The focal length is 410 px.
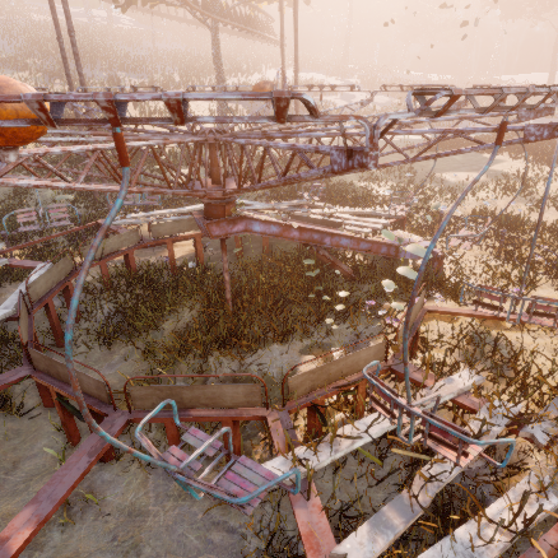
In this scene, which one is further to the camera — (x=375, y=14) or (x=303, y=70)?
(x=375, y=14)

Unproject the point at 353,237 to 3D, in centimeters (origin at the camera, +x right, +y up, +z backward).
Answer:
(158, 85, -846)

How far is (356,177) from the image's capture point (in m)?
17.3

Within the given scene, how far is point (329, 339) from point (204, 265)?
16.3ft

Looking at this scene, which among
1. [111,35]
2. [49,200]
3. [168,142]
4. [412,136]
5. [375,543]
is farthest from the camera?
[111,35]

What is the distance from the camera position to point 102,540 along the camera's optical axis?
14.6ft

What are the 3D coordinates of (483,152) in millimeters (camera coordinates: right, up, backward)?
(10990, 6754, -21313)

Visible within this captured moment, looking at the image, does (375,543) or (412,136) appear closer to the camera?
(375,543)

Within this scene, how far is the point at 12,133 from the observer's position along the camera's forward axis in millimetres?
2719

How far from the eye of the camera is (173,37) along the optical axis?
64.9 metres

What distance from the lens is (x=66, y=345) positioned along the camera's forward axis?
2096 millimetres

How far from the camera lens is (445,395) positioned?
4.72 metres

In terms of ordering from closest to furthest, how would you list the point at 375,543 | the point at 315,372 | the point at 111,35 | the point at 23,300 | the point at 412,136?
the point at 375,543 → the point at 315,372 → the point at 23,300 → the point at 412,136 → the point at 111,35

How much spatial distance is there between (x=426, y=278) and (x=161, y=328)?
580 centimetres

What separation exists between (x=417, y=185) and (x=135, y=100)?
618 inches

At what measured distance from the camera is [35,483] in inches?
211

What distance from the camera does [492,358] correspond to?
6.44 meters

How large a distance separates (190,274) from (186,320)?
289 centimetres

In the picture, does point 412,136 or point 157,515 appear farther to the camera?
point 412,136

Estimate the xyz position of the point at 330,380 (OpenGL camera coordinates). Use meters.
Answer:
(0.65, -1.26, -4.98)

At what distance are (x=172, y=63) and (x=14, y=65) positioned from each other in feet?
54.6

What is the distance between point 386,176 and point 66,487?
1695cm

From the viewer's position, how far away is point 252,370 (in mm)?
6654
